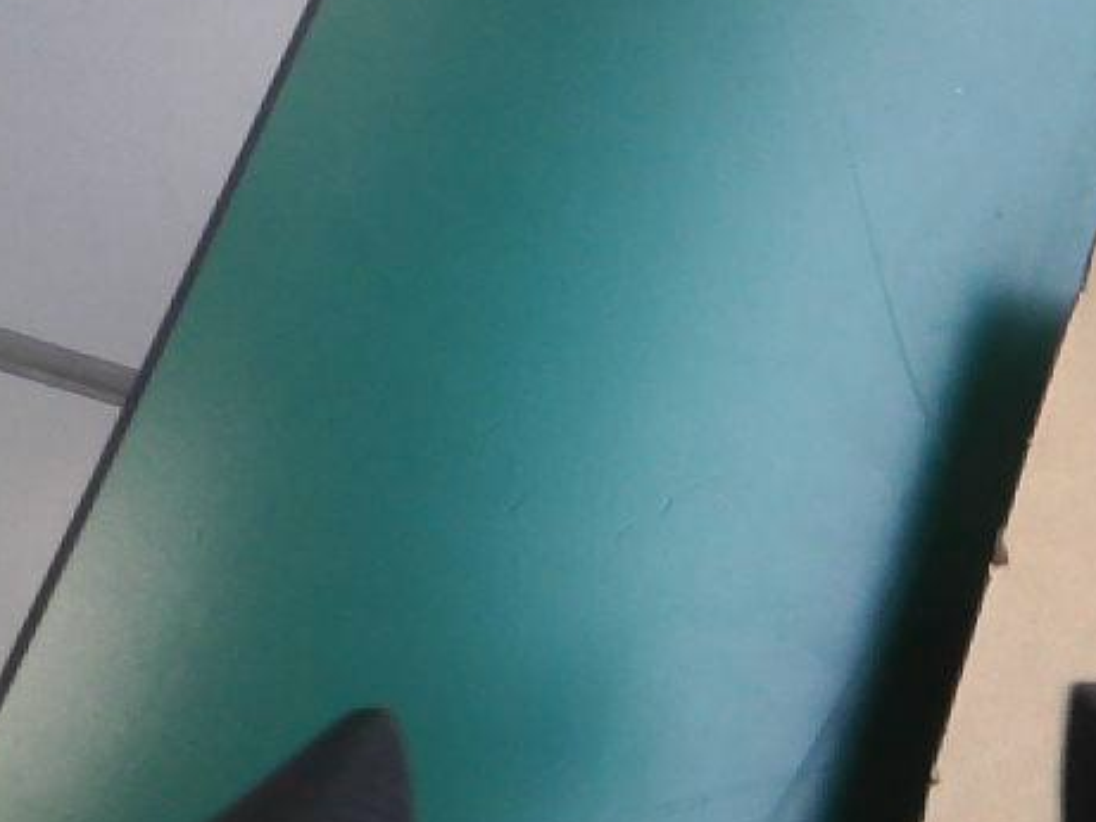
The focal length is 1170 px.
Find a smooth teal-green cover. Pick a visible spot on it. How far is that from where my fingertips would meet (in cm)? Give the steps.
Where the fingertips would meet: pixel (738, 782), depth ≈ 12.0 cm
Smooth teal-green cover: pixel (607, 272), depth ≈ 28.5 cm
Ahead = object depth − fingertip depth = 28.5 − 12.0 = 16.5 cm
Right of the fingertips ≈ -3.0 cm
Down from the fingertips ≈ -8.1 cm
Distance = √(ahead² + right² + down²) = √(16.5² + (-3.0)² + (-8.1)²) = 18.6 cm
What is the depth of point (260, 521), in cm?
25.9
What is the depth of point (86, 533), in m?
0.25
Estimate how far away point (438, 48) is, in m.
0.28
